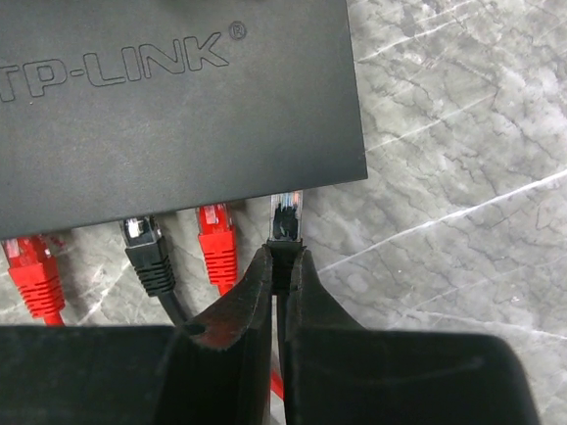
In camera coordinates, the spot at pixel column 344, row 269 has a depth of seventeen centimetres.
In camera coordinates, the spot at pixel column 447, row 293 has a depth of seventeen centimetres.
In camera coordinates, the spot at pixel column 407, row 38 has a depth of fifteen centimetres.
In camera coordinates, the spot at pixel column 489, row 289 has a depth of seventeen centimetres.
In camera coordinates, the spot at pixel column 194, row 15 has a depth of twelve centimetres.
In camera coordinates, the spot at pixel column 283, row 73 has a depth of twelve centimetres.
